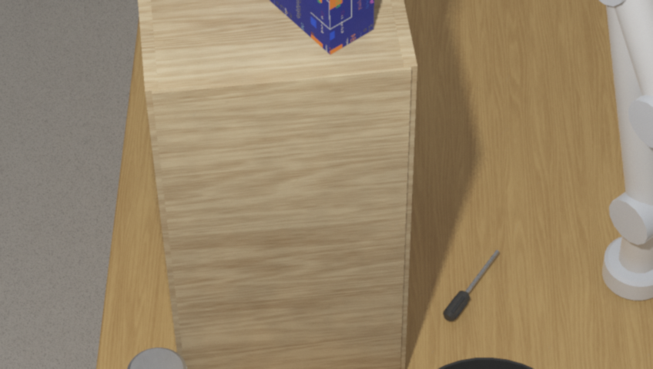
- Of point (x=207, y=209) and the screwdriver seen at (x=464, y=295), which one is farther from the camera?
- The screwdriver seen at (x=464, y=295).
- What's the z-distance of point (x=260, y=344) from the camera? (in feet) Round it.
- Close to 7 feet.
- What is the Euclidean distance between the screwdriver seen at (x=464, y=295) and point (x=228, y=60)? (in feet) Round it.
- My estimate is 2 feet.
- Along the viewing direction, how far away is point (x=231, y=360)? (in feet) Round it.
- Point (x=231, y=360) sits about 7 feet away.
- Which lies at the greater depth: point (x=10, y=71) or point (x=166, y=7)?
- Farther: point (x=10, y=71)
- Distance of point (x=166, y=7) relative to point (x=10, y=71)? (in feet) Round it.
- Just about 5 feet.
